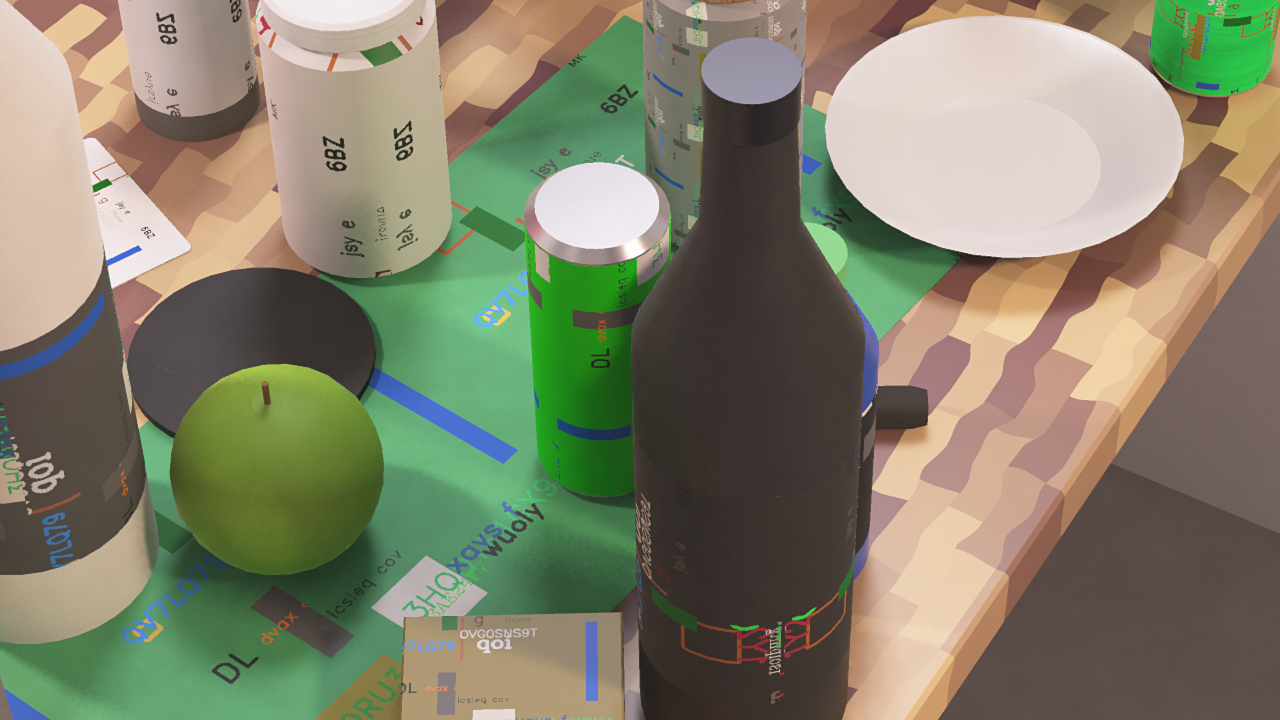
- sensor-to-plate at (1004, 136) distance: 1.38 m
- straight-line distance the coaster at (245, 336) to the bottle at (746, 428): 0.34 m
- depth at the spot at pixel (1231, 9): 1.36 m
- the bottle at (746, 428) range from camera: 1.02 m
